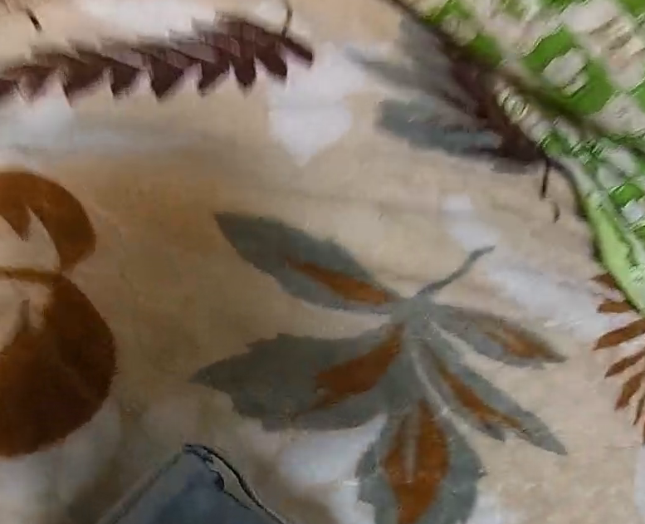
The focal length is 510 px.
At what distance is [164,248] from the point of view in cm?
18.2

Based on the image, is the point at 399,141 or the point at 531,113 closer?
the point at 399,141

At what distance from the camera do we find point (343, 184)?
0.23 metres

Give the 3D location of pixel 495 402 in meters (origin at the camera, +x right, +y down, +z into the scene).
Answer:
(0.077, 0.056, 0.210)

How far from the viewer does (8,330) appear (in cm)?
14.8

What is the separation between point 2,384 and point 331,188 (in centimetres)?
15.3

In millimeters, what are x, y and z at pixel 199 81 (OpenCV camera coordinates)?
(-53, -89, 232)

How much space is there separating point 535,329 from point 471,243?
50 millimetres

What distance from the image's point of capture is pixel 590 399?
0.23m

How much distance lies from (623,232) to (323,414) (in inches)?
8.26

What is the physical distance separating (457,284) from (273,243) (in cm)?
8.3

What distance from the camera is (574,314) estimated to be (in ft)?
0.79

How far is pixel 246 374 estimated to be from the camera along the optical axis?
0.18 m

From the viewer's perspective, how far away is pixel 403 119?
0.25m

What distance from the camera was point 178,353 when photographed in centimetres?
17.3

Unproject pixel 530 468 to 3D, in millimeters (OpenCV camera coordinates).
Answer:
(98, 85, 205)

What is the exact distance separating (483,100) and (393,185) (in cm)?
9.4

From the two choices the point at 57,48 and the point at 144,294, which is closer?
the point at 144,294

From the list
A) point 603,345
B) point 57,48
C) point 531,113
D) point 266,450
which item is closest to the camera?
point 266,450

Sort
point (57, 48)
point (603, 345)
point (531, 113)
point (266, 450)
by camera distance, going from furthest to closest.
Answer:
point (531, 113)
point (603, 345)
point (57, 48)
point (266, 450)

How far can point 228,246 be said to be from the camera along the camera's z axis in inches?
7.59

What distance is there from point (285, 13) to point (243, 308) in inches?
6.98

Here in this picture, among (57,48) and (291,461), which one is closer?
(291,461)
